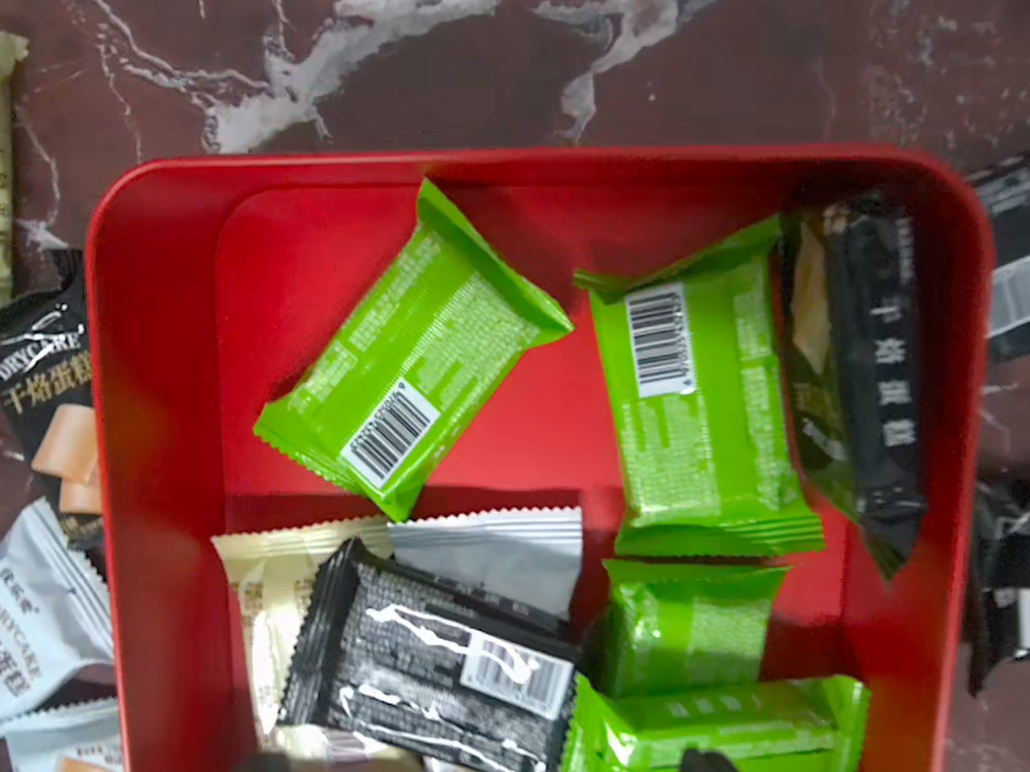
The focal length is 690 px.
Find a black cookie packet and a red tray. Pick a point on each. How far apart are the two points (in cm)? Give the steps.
Black cookie packet: pixel (432, 661), depth ≈ 18.5 cm
Red tray: pixel (112, 428), depth ≈ 15.9 cm
Gap in the image plane ≈ 9.4 cm
Depth gap = 18.5 - 15.9 = 2.6 cm
Distance = sqrt(gap in the image plane^2 + depth gap^2) = sqrt(9.4^2 + 2.6^2) = 9.8 cm
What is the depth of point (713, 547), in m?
0.185
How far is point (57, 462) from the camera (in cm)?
20.5
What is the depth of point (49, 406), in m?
0.202
